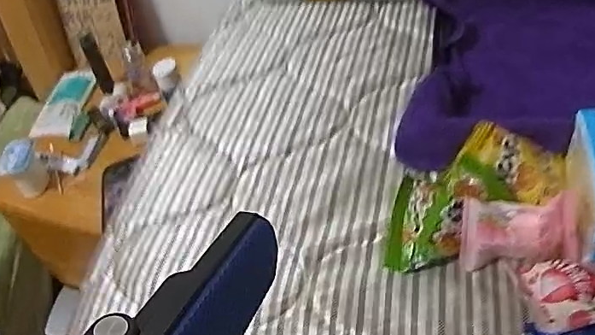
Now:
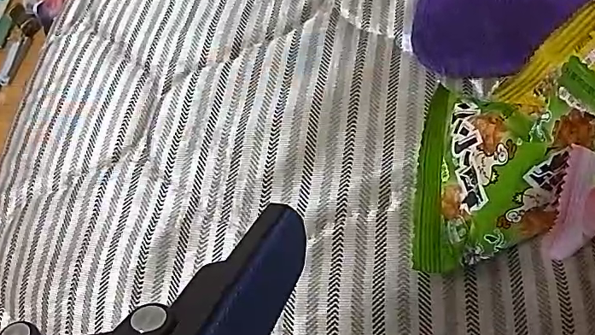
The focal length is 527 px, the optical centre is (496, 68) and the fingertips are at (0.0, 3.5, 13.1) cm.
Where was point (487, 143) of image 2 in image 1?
[424, 197]
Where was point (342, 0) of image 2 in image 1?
[356, 124]
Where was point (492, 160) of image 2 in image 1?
[425, 205]
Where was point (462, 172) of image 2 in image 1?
[413, 216]
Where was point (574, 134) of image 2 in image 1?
[466, 191]
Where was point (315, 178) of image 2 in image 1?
[333, 223]
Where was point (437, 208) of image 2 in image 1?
[400, 238]
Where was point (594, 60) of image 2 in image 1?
[486, 156]
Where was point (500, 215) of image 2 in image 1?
[429, 237]
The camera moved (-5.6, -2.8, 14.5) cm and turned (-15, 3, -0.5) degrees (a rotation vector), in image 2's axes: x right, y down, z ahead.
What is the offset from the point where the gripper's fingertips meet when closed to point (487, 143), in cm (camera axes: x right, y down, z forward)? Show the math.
Match in image 1: (424, 197)
Lens distortion: small
Corrected for the turn = (424, 197) rotated by (15, -3, 0.5) degrees = (397, 56)
Shift in x = 397 - 487 = -90 px
Pixels from centre = 397 - 496 = -99 px
Depth = (focal length * move right - pixels from centre * move ahead) / shift = (527 * (-5.6) - (-99) * 14.5) / (-90) = (-2951.2 - (-1435.5)) / (-90) = -1515.7 / (-90) = 16.8 cm
Right of the camera = (x - centre x) * depth / focal length = (487 - 496) * 16.8 / 527 = -0.3 cm
Down from the camera = (y - centre y) * depth / focal length = (143 - 68) * 16.8 / 527 = 2.4 cm
From the fingertips = (right, down, depth) - fingertips = (-0.3, 2.4, 16.8) - (0.0, 3.5, 13.1) = (-0.3, -1.1, 3.7) cm
Is that point where the fingertips would close? no
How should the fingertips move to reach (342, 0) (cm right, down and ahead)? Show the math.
Match in image 1: (356, 124)
Lens distortion: too large to triangulate
Depth by eye ~ 24.9 cm
Right of the camera ~ -7.6 cm
Down from the camera ~ -3.3 cm
From the fingertips = (right, down, depth) - fingertips = (-7.6, -3.3, 24.9) - (0.0, 3.5, 13.1) = (-7.6, -6.8, 11.8) cm
Is that point where the fingertips would close? no
